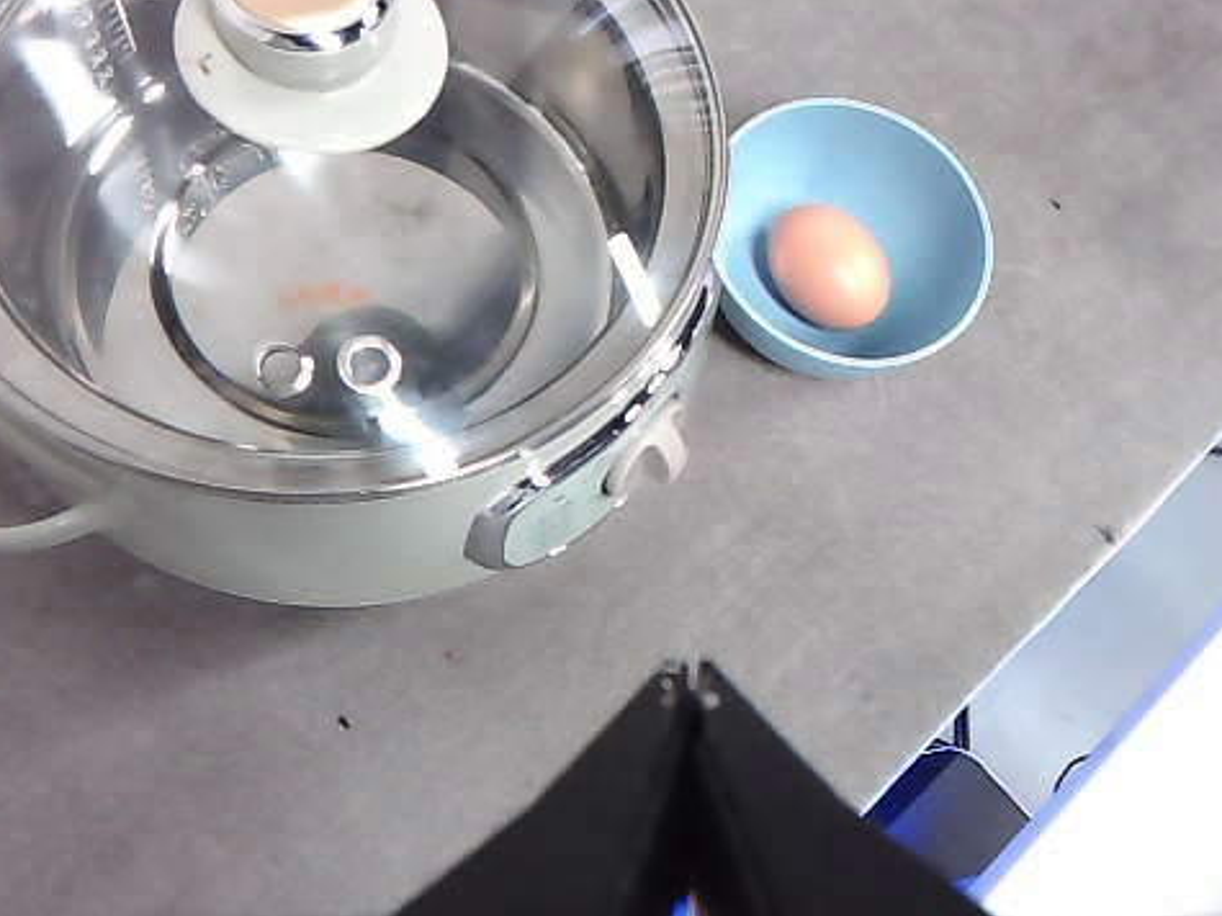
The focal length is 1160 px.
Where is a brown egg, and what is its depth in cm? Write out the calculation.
Pixel: (832, 271)
Endpoints: (830, 207), (830, 328)
Apparent size = 328 − 207 = 121 px
Physical size ≈ 5.2 cm
Distance from the camera = focal length × physical size / apparent size = 1160 × 5.2 / 121 = 49.9 cm
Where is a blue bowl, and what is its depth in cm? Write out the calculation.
Pixel: (837, 153)
Endpoints: (836, 376), (877, 109)
Apparent size = √((877 − 836)² + (376 − 109)²) = 270 px
Physical size ≈ 11.4 cm
Distance from the camera = focal length × physical size / apparent size = 1160 × 11.4 / 270 = 49.0 cm
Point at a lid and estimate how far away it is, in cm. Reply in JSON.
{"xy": [150, 243], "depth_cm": 42.4}
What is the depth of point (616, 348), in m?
0.35
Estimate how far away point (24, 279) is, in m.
0.35
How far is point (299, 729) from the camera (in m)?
0.42
